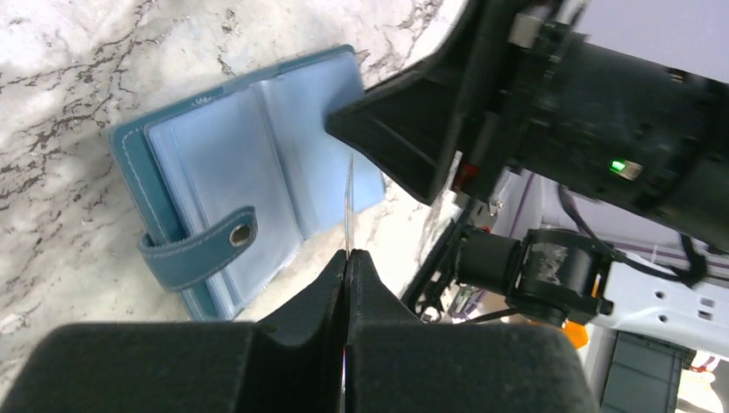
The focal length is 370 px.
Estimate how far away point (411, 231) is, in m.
0.34
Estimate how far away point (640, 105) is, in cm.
13.2
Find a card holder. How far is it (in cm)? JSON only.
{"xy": [223, 128], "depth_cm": 16.6}
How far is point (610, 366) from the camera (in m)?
2.00
